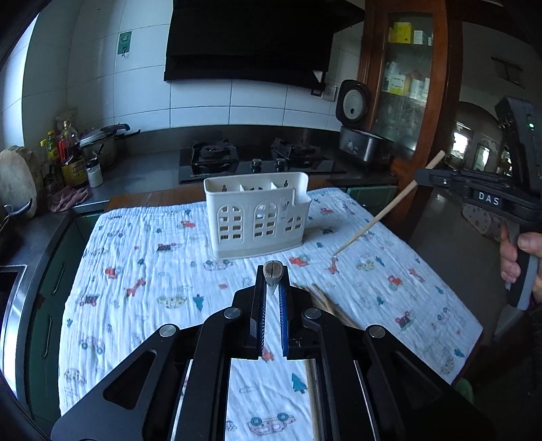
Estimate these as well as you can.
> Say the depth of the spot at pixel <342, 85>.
Approx. 98.4 cm.
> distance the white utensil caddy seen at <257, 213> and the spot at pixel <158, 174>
Approx. 58.8 cm.
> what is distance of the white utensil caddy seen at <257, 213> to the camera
Approx. 35.3 cm.
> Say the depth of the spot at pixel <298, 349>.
Approx. 6.3 cm.
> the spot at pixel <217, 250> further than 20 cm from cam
Yes.
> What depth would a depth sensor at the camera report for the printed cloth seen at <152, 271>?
Approx. 33.5 cm.
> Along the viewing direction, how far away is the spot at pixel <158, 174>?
Approx. 72.1 cm.
